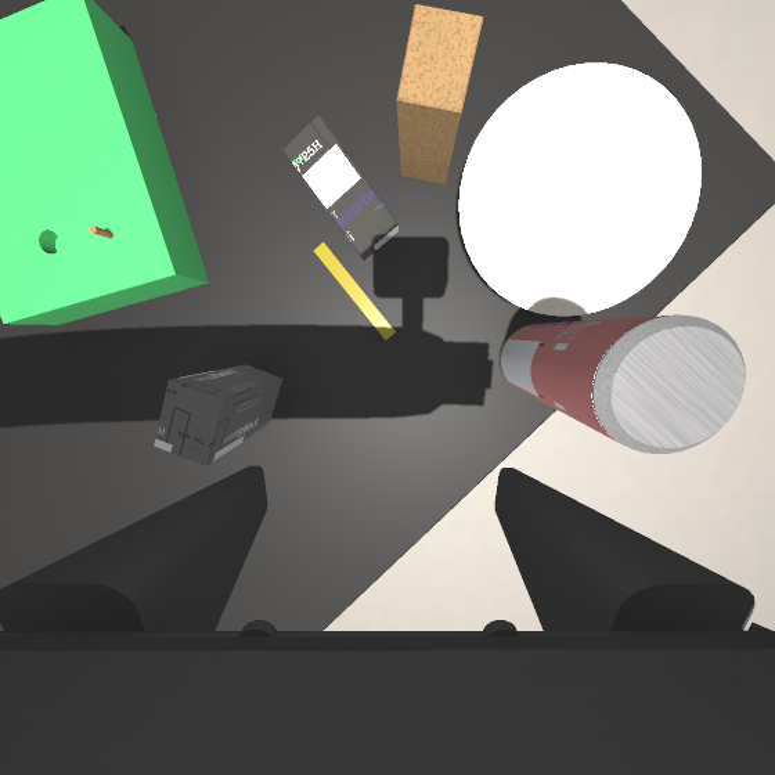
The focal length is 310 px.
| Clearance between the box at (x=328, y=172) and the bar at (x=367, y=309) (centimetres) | 1.5 cm |
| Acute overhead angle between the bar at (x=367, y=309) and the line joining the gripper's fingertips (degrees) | 50° |
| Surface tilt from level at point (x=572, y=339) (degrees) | 90° |
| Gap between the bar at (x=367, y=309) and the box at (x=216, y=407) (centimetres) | 8.8 cm |
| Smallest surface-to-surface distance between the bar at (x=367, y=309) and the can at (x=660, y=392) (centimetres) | 8.4 cm |
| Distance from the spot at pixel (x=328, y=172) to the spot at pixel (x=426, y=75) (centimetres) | 8.8 cm |
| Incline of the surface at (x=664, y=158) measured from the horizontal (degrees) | 28° |
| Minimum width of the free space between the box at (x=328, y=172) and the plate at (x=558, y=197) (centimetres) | 4.3 cm |
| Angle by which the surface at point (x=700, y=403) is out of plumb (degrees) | 90° |
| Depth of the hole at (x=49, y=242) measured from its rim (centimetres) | 1.0 cm |
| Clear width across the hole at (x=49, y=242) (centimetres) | 1.6 cm |
